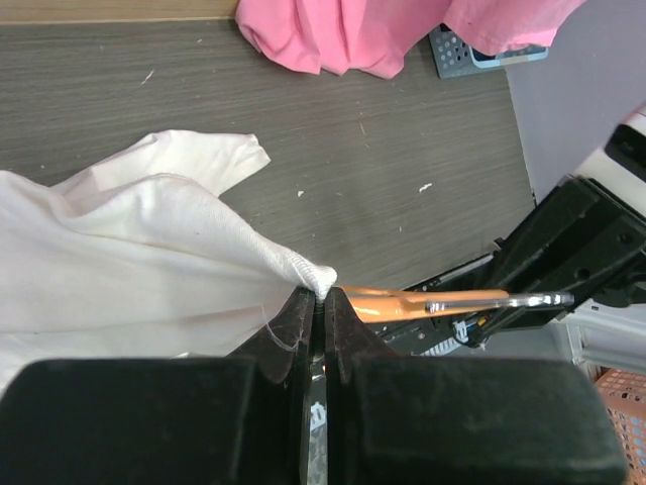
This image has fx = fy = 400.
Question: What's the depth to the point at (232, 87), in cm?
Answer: 53.0 cm

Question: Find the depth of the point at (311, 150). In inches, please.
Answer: 22.9 in

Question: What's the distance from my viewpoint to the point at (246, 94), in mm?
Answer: 538 mm

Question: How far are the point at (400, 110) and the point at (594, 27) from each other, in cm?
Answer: 37.4 cm

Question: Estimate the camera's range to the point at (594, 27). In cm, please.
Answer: 68.0 cm

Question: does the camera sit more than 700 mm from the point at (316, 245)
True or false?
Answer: false

